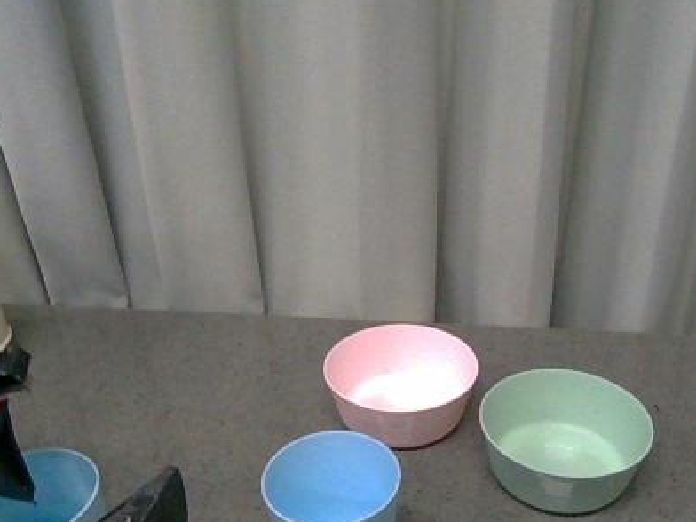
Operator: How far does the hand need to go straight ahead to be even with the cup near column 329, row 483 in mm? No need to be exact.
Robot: 249
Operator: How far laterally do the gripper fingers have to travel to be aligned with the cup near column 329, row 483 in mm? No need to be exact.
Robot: left 54
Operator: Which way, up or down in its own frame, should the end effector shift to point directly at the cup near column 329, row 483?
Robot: down
